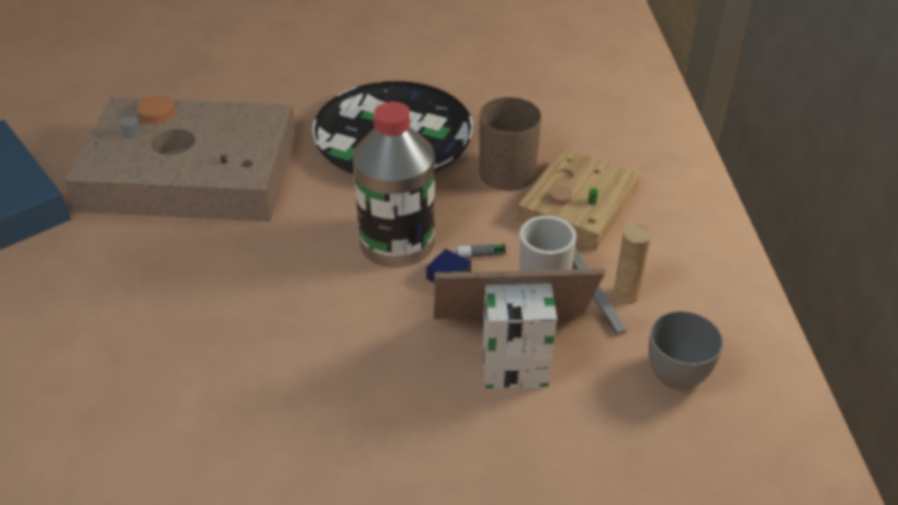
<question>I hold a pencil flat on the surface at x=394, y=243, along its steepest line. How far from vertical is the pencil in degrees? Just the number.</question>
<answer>0</answer>
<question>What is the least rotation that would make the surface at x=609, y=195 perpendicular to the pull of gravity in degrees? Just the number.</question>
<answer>0</answer>
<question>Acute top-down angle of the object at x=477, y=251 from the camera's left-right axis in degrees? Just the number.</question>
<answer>6</answer>
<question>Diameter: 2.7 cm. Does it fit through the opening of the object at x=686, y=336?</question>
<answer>yes</answer>
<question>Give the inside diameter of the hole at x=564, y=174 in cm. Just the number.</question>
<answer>1.7</answer>
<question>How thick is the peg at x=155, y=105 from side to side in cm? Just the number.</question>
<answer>3.6</answer>
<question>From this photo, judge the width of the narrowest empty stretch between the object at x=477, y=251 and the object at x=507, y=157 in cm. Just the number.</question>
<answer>8.3</answer>
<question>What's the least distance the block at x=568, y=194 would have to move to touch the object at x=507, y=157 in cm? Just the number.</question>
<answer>1.2</answer>
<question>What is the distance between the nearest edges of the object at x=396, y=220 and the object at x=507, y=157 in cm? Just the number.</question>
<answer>8.2</answer>
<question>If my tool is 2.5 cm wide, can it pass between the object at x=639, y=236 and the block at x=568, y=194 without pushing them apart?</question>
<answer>yes</answer>
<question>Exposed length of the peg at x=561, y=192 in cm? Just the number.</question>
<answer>0.8</answer>
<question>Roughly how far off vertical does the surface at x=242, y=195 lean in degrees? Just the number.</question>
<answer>2</answer>
